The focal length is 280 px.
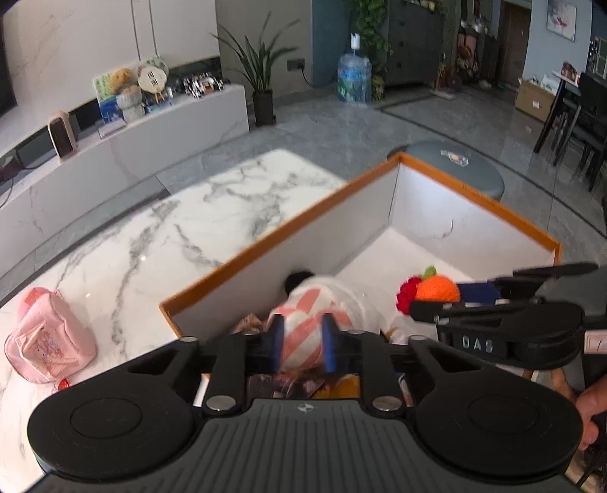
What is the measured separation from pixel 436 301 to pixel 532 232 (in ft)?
0.500

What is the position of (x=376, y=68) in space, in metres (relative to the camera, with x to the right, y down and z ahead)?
(0.587, -1.529, 1.930)

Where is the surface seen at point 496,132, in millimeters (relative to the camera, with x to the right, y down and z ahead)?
(1610, -1011, 1821)

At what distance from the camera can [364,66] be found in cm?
173.7

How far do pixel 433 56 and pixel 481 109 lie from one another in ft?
2.544

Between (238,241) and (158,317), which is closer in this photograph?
(158,317)

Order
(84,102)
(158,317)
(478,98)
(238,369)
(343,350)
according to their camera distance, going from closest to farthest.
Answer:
(238,369)
(343,350)
(158,317)
(84,102)
(478,98)

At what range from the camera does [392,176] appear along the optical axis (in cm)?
31.9

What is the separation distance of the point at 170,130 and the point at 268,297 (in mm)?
1352

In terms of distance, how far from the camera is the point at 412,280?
0.227m

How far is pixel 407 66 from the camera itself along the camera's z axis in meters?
2.104

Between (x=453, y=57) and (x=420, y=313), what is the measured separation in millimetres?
4663

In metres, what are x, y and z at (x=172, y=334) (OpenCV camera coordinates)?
(-0.145, 0.089, 0.277)

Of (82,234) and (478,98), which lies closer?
(82,234)

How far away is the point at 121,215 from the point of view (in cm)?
109.9

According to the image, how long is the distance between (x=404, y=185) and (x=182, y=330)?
0.289 meters

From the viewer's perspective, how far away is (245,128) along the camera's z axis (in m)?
1.550

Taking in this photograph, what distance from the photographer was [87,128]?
3.625ft

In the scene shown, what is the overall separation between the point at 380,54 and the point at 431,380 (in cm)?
251.5

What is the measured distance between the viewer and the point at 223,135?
1476 millimetres

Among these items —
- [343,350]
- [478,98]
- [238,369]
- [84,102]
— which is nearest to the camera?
[238,369]

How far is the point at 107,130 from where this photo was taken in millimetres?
1068
